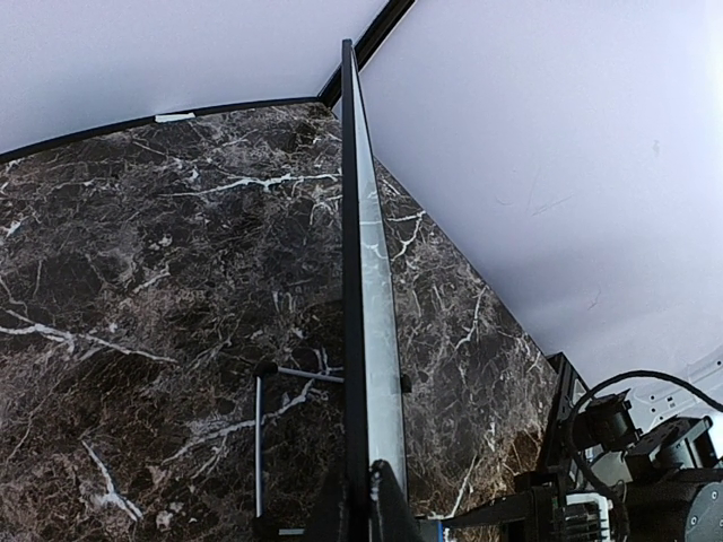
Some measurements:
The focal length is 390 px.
How far off is the spot at pixel 123,384 from the thin metal stand near 259,442? Roughly is fine.
12 cm
Camera distance of the spot at pixel 123,384? Roughly is fine.
26 cm
how far is the spot at pixel 419,134 from the spot at pixel 163,427 in real life
Roughly is fine.
66 cm
